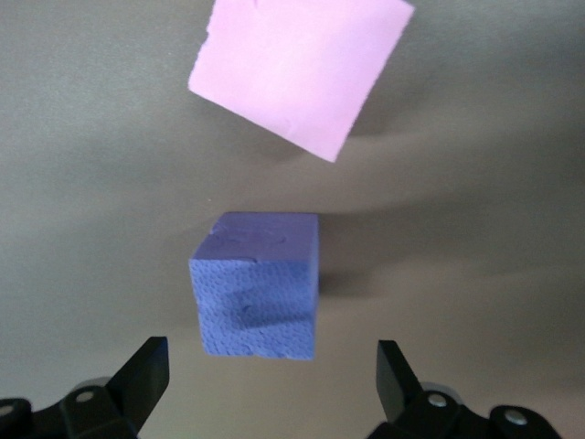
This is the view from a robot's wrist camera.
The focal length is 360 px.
how far is it the purple foam cube near 257,286 to point 517,247
Use centimeters. Answer in JSON.

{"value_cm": 15.7}

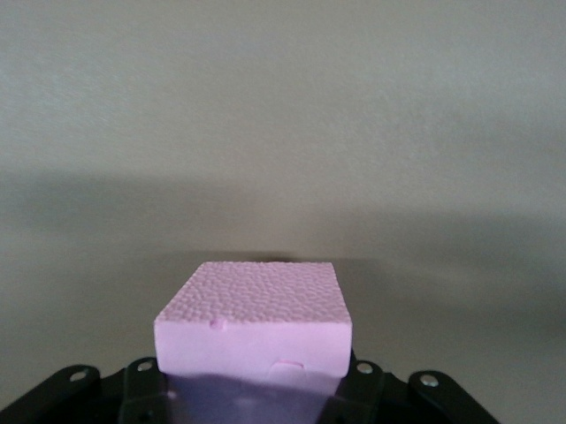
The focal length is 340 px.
how far is it the pink block near 256,314 to point 56,88
Use centimeters. Answer in JSON.

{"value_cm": 16.6}

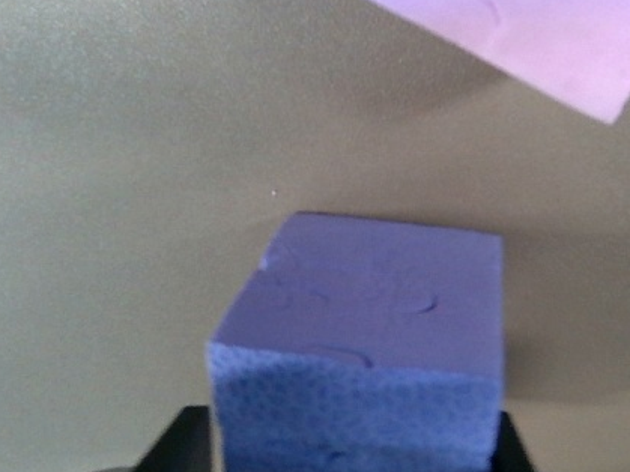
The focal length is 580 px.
how far is it point 345,263 to point 191,56
Use centimeters. Answer in JSON.

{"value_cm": 6.5}

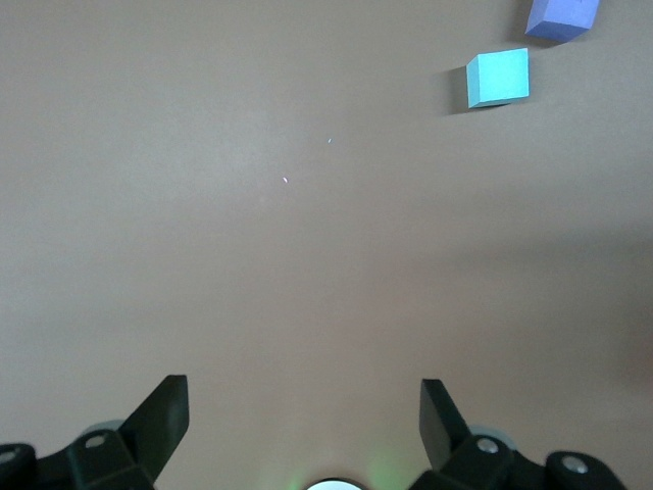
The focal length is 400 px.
how far is it the light blue block near 499,78 to point 159,131
Use centimeters. Answer in JSON.

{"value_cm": 48.9}

